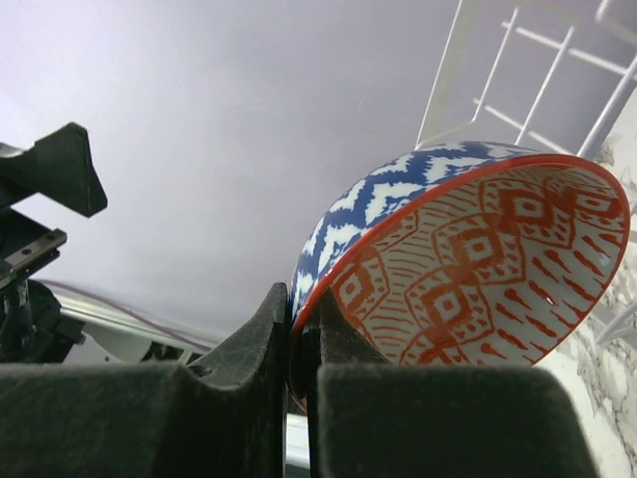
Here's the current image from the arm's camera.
From the look of it, the spot at pixel 51,130 is 25 inches from the camera.
From the lens, the spot at pixel 266,51 is about 20 inches away.
The direct distance between the spot at pixel 51,130 and the spot at pixel 62,238 works out to 17 inches.
From where the picture was taken, the spot at pixel 355,337 is about 4 inches away.
The camera sees the spot at pixel 606,442 at a depth of 13 inches.
